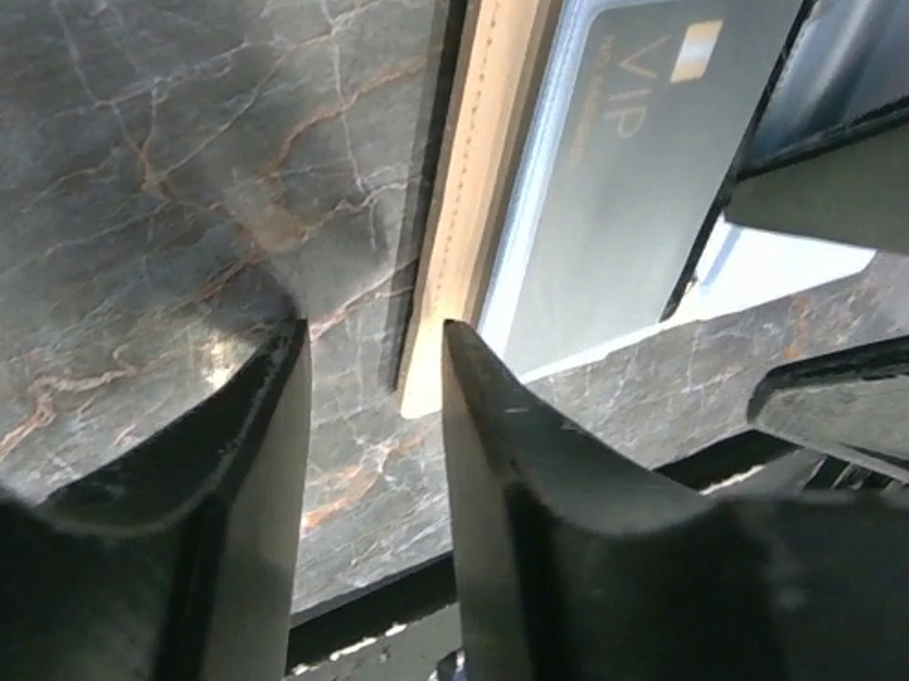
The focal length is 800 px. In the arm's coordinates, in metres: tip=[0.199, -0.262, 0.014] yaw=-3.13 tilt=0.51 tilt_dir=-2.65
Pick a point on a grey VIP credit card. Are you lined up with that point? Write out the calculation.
Grey VIP credit card: at (634, 144)
Spot straight below the gripper: (356, 314)
Error right in the picture: about 0.053 m
Error up in the picture: about 0.029 m
Picture right, in the arm's axes = (cos(yaw), sin(yaw)) = (cos(-3.13), sin(-3.13)) = (-1.000, -0.012)
Picture up, in the arm's axes = (-sin(yaw), cos(yaw)) = (0.012, -1.000)
Move = error right * picture right + error up * picture up = 0.053 * (-1.000, -0.012) + 0.029 * (0.012, -1.000) = (-0.053, -0.030) m
Goal = tip + move = (0.199, -0.262) + (-0.053, -0.030) = (0.146, -0.292) m
Distance to move = sqrt((-0.053)^2 + (-0.030)^2) = 0.061 m
Lined up (within 0.02 m)? 0.061 >= 0.02, so no
